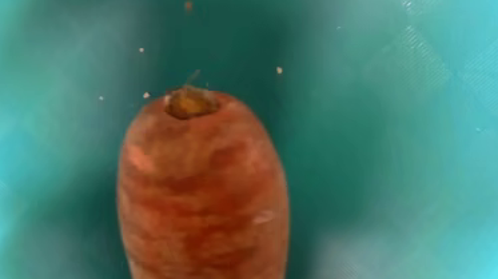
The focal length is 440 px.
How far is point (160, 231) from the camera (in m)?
0.07
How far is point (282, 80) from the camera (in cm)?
7.8
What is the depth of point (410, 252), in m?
0.09
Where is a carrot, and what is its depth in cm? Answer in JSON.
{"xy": [200, 186], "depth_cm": 6.4}
